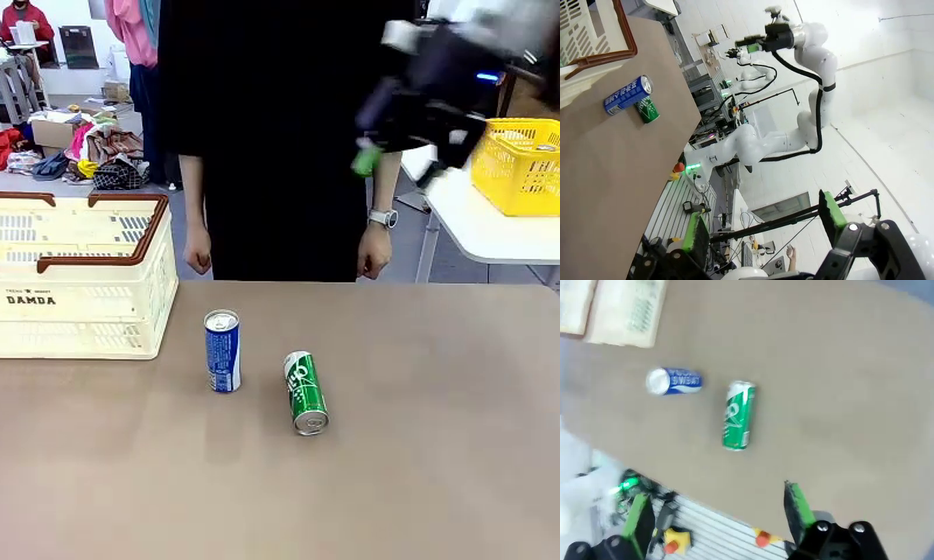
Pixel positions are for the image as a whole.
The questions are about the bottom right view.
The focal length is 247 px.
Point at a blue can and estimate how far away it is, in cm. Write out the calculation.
Position in the image: (674, 381)
Endpoints: (674, 368), (674, 394)
Size in pixels = 394 - 368 = 26 px
True size ≈ 4.8 cm
Distance = focal length × true size / size in pixels = 247 × 4.8 / 26 = 45.6 cm
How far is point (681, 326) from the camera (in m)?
0.528
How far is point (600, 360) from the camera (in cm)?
64.8
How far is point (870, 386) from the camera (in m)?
0.404
